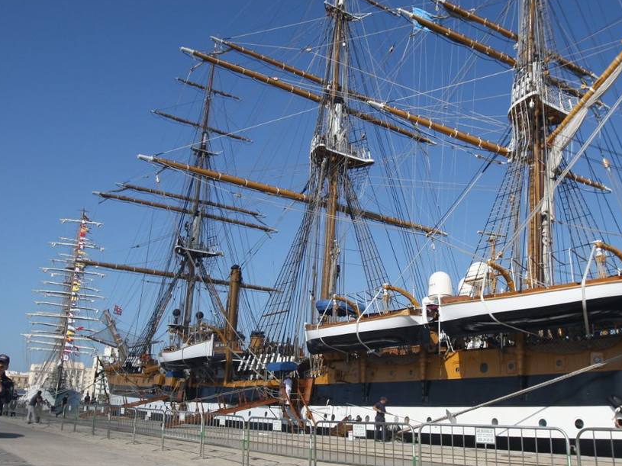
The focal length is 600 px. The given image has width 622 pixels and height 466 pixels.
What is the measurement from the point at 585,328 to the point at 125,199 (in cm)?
4049

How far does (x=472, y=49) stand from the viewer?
91.8 feet

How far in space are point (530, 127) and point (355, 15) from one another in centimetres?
1616

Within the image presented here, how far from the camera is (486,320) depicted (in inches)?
582

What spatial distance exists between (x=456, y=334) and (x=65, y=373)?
5153cm

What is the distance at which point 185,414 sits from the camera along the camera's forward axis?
61.3 ft

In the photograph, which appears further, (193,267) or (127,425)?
(193,267)

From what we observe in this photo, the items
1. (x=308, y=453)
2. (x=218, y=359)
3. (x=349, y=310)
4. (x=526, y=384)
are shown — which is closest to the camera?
(x=308, y=453)

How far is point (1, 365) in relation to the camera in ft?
25.6

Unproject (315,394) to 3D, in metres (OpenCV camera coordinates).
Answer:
(0.20, 6.54, 23.88)

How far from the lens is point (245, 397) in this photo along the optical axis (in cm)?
2803

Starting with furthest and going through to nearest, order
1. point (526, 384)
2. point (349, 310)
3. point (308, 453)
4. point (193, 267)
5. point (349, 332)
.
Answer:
point (193, 267) > point (349, 310) > point (349, 332) > point (526, 384) > point (308, 453)

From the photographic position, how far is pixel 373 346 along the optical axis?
19720mm

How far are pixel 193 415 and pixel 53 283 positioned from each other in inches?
2209

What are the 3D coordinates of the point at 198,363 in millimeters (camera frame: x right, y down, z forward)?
(-6090, 7160, 32858)

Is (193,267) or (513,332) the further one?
(193,267)

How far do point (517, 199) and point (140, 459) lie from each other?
16514 millimetres

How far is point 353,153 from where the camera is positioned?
32.5m

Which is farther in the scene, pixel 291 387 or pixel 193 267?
pixel 193 267

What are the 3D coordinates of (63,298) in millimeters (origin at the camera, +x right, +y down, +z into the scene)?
(-27631, 7441, 68730)

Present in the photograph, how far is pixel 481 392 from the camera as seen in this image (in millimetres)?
16594

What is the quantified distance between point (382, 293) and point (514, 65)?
1391cm

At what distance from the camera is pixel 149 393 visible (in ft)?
132
